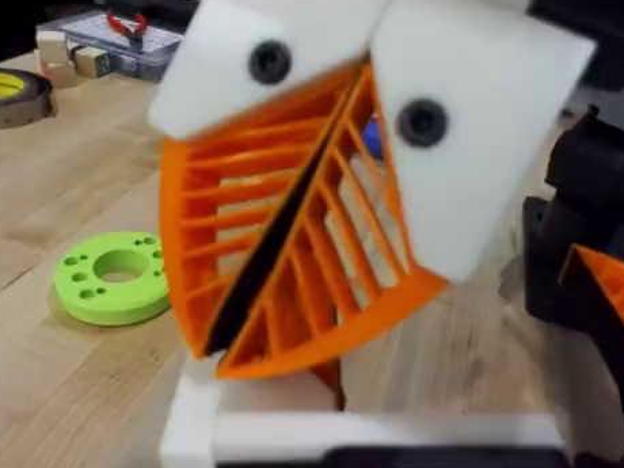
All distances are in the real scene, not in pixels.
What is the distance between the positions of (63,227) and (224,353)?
0.349m

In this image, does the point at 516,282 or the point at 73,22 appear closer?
the point at 516,282

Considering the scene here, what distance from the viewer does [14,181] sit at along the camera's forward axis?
472 millimetres

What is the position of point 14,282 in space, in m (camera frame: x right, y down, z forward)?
(-0.218, 0.036, 0.372)

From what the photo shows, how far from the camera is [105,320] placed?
1.125 feet

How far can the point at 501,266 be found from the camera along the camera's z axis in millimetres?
464

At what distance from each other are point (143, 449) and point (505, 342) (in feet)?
0.891

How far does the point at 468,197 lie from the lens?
0.381ft

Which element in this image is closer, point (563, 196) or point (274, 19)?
point (274, 19)

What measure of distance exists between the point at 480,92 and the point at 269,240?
0.067 metres

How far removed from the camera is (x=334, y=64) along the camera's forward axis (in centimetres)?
12.9

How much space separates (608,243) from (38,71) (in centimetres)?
70.6

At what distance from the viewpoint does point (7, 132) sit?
0.539 meters

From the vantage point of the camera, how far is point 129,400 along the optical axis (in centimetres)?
30.6

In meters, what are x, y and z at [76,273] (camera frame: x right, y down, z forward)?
(-0.168, 0.028, 0.360)

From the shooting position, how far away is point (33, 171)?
488 mm

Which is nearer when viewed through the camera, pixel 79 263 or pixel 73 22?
pixel 79 263
